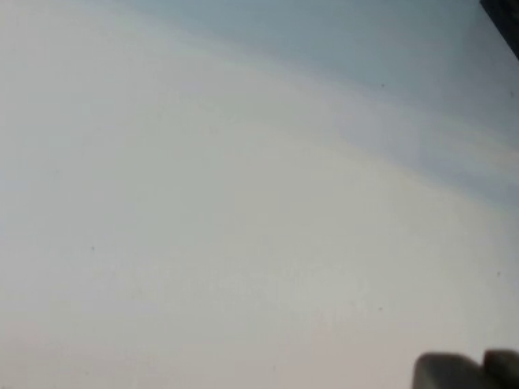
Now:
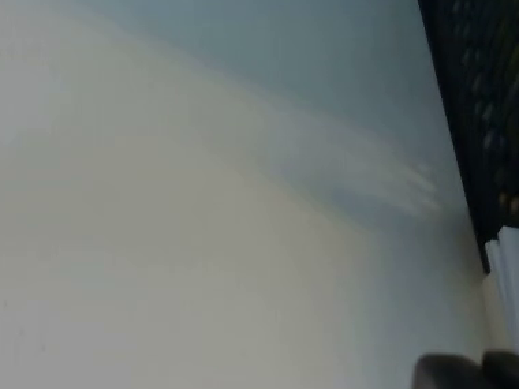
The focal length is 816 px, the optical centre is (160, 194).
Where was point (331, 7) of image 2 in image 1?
[410, 32]
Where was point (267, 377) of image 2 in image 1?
[407, 335]
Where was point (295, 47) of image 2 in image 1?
[380, 58]
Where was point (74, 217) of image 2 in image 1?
[160, 179]
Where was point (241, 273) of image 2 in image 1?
[357, 237]
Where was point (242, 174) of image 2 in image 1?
[342, 153]
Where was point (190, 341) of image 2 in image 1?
[308, 296]
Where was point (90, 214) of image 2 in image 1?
[178, 177]
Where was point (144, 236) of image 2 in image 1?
[240, 199]
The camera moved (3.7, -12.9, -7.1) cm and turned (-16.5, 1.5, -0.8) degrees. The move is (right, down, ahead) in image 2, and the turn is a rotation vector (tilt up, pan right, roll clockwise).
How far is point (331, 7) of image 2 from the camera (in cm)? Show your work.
Same point in image 1: (410, 32)
Lens distortion: small
Without the rotation = (410, 32) rotated by (16.5, -1.5, 0.8) degrees = (416, -228)
Disparity in y = -228 - 7 = -235 px
Pixels from centre = -228 - 194 = -422 px
Depth = (focal length · move down - pixels from centre · move ahead) / disparity = (816 · (-12.9) - (-422) · (-7.1)) / (-235) = (-10526.4 - 2996.2) / (-235) = -13522.6 / (-235) = 57.5 cm
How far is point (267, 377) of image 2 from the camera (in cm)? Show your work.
Same point in image 1: (407, 335)
Lens distortion: small
Without the rotation = (407, 335) rotated by (16.5, -1.5, 0.8) degrees = (381, 101)
Disparity in y = 101 - 377 = -276 px
Pixels from centre = 101 - 194 = -93 px
Depth = (focal length · move down - pixels from centre · move ahead) / disparity = (816 · (-12.9) - (-93) · (-7.1)) / (-276) = (-10526.4 - 660.3) / (-276) = -11186.7 / (-276) = 40.5 cm
